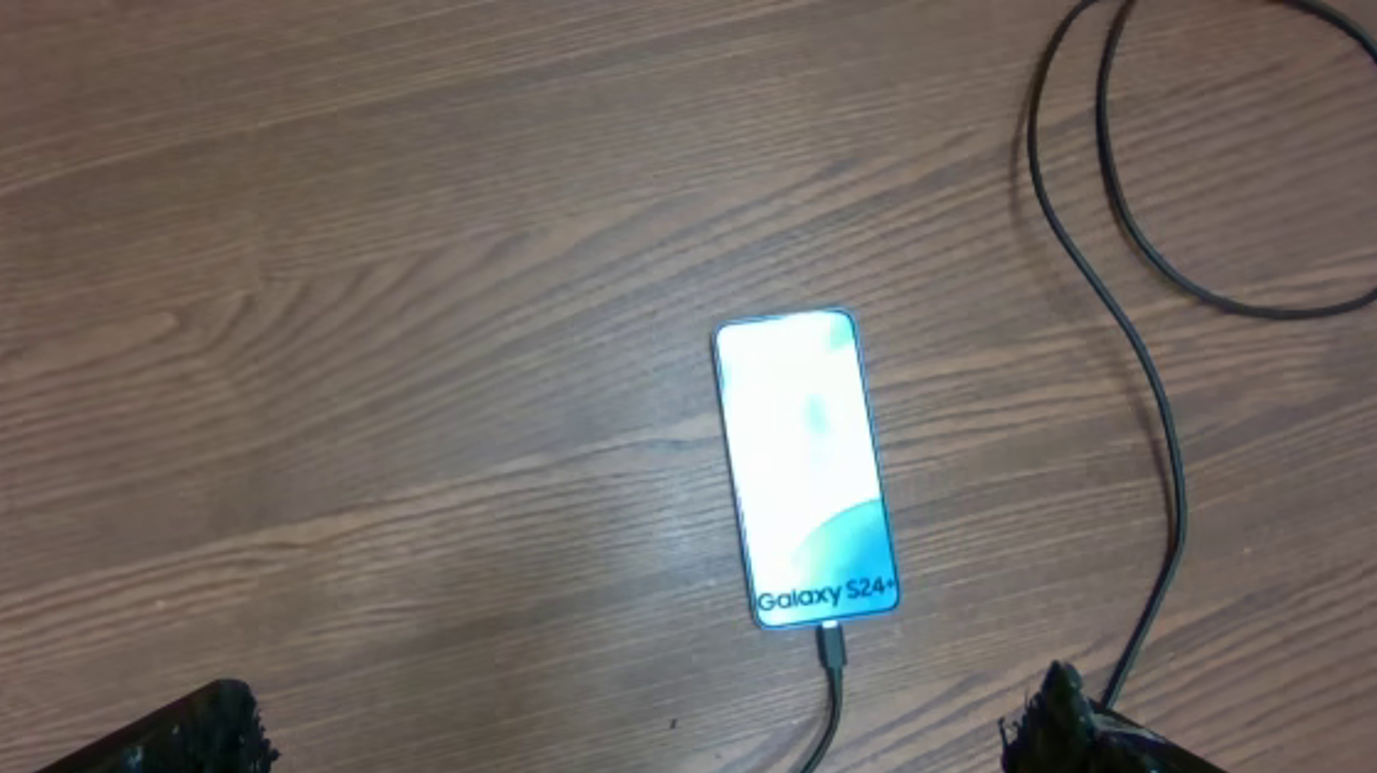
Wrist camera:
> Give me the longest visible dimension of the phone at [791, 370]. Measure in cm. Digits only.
15.7
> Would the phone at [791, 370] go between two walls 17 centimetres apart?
Yes
